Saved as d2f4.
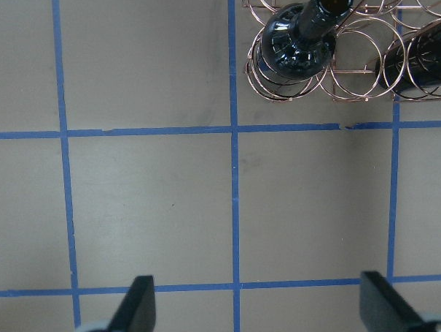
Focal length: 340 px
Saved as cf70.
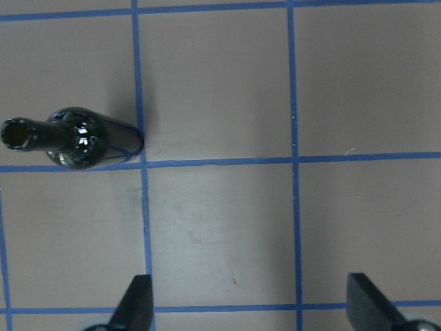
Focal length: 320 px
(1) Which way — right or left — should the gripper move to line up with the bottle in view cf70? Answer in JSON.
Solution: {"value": "left"}
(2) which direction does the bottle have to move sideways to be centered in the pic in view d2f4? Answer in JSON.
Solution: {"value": "left"}
